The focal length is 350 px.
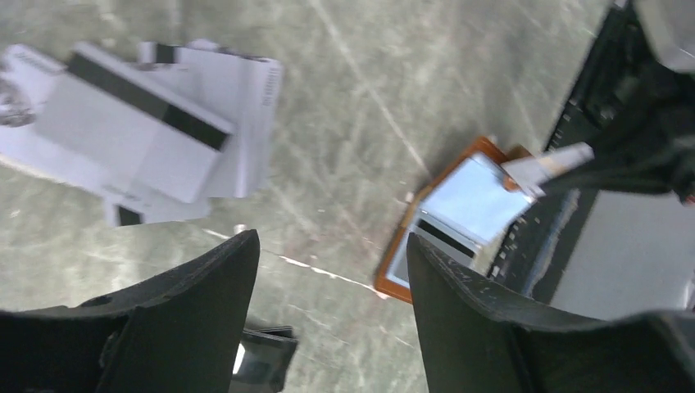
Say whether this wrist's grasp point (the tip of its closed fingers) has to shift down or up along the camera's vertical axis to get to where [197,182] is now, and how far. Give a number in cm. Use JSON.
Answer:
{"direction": "up", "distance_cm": 2.7}

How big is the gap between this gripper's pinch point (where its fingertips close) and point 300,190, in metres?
0.114

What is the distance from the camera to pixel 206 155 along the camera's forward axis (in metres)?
0.210

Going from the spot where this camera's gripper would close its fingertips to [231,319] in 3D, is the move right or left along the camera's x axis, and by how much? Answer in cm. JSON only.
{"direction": "left", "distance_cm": 3.1}

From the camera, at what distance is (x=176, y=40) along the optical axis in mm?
204

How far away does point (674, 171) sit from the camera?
21.8cm

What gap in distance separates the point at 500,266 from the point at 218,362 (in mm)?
340

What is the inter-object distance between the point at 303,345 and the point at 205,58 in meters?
0.220

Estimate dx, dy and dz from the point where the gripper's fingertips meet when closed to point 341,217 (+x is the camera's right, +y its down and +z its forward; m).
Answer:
(0.002, -0.003, 0.128)

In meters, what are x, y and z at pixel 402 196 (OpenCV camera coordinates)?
(0.047, -0.001, 0.300)

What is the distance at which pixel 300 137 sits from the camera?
0.820 feet

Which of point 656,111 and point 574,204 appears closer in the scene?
point 656,111

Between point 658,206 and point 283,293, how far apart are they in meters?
0.572

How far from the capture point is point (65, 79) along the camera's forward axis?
0.607ft

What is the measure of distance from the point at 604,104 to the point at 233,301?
1.461 feet

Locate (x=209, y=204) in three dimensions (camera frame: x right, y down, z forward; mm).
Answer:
(-85, 4, 218)

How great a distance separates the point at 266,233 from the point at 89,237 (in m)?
0.104

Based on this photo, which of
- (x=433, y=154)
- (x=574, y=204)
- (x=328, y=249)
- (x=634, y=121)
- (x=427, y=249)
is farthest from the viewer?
(x=574, y=204)

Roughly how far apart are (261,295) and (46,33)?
19.7cm

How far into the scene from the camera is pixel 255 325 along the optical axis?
0.262 metres

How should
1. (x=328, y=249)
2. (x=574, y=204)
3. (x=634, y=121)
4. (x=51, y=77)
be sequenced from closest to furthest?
(x=51, y=77), (x=634, y=121), (x=328, y=249), (x=574, y=204)

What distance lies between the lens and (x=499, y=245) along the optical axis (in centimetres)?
37.1

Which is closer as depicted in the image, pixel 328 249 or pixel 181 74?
pixel 181 74

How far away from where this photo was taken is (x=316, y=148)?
10.12 inches

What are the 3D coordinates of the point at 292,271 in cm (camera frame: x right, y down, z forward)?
(-4.0, 5.5, 26.7)

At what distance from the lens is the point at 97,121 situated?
0.639 feet

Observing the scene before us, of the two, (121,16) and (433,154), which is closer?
(121,16)
